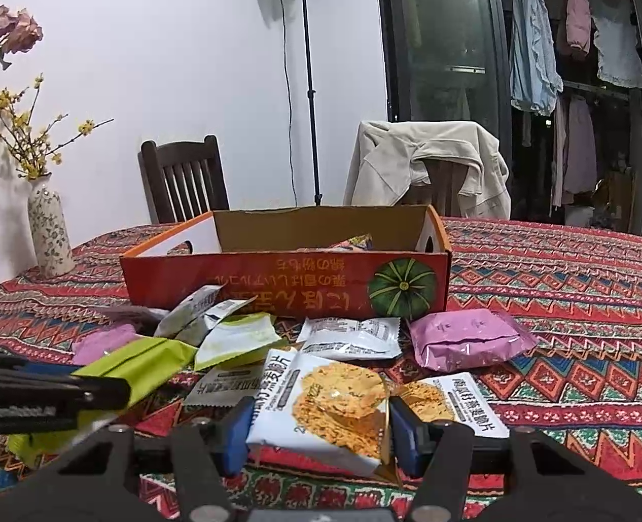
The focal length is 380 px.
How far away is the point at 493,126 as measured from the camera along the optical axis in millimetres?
1886

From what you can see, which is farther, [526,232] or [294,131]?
[294,131]

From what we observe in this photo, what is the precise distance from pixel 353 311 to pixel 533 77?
2602 millimetres

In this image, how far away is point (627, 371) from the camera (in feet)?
0.741

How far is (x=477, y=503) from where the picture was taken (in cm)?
14.8

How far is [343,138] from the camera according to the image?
1.952 metres

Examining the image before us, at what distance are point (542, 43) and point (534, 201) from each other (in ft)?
4.798

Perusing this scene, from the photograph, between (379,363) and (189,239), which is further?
(189,239)

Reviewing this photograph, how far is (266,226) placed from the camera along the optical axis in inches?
22.08

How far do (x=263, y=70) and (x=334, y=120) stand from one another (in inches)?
18.19

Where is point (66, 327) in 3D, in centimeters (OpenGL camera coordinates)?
(-30.5, -6.9, -37.2)

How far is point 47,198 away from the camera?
551mm

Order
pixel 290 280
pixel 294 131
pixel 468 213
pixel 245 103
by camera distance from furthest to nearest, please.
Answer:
1. pixel 294 131
2. pixel 245 103
3. pixel 468 213
4. pixel 290 280

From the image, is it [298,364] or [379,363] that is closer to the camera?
[298,364]

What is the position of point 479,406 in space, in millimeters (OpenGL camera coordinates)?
(99, -87, -206)

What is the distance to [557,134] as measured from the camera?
2592 millimetres

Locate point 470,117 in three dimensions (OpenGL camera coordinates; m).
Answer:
(0.856, 0.862, -1.974)

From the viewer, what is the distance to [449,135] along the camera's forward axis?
3.911 feet

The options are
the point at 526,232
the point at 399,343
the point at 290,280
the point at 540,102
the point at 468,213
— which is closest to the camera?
the point at 399,343

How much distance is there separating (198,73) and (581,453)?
1.470 metres

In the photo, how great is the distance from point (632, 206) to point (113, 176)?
416.4 centimetres

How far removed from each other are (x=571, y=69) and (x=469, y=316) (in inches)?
126.19

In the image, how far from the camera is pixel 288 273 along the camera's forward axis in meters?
0.328
